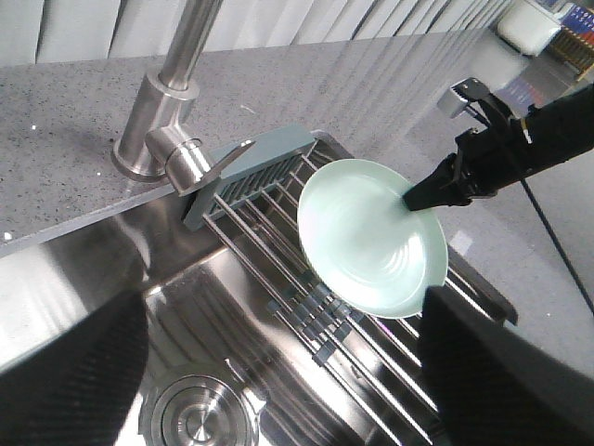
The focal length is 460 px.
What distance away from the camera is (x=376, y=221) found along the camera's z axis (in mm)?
503

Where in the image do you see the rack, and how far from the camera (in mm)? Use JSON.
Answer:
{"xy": [278, 200], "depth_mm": 590}

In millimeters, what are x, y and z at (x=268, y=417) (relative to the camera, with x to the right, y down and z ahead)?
(-21, 253, 541)

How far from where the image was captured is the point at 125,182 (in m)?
0.402

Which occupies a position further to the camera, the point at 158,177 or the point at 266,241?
the point at 266,241

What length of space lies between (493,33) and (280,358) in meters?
1.690

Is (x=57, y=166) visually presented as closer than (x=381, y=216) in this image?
Yes

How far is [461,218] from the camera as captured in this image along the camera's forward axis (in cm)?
67.9

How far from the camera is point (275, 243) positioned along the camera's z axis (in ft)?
1.769

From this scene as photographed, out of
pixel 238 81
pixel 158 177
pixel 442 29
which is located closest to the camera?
pixel 158 177

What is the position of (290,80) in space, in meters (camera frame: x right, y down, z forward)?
(0.006, -0.190, 0.709)

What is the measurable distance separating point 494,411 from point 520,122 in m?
0.404

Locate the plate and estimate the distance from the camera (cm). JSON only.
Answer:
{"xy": [367, 237], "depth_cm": 48.7}

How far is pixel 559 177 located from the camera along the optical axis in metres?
0.985

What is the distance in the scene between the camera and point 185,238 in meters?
0.503

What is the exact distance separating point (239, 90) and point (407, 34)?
28.66 inches

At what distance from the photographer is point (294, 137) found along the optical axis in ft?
1.933

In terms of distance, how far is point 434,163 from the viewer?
761mm

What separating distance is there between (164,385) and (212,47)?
0.439 m
